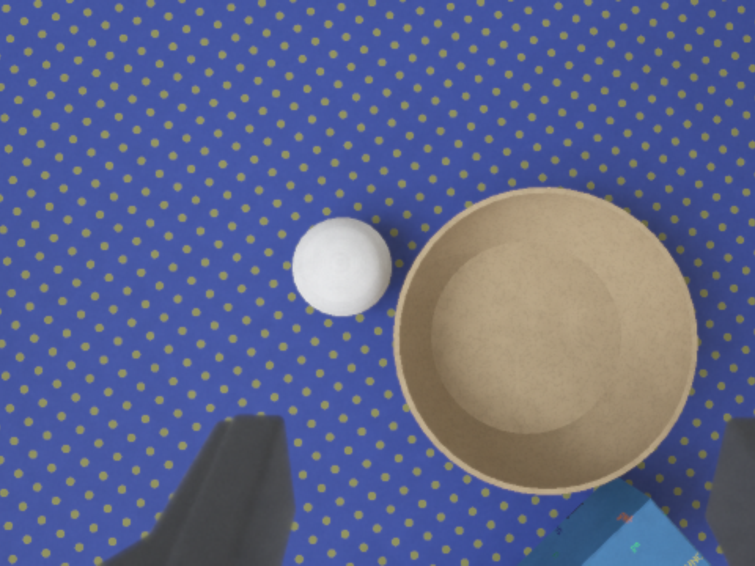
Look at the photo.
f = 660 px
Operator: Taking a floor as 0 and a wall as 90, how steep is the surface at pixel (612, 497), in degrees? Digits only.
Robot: 90
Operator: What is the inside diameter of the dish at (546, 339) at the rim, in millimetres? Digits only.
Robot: 119
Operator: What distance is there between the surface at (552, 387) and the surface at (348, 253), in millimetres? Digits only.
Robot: 114
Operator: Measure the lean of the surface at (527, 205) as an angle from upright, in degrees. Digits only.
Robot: 18
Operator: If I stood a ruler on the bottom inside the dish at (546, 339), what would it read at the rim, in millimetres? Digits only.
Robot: 36
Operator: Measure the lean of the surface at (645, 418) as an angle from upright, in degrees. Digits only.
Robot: 20
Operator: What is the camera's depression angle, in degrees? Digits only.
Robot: 87
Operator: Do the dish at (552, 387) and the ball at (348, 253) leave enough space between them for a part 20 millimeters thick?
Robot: no
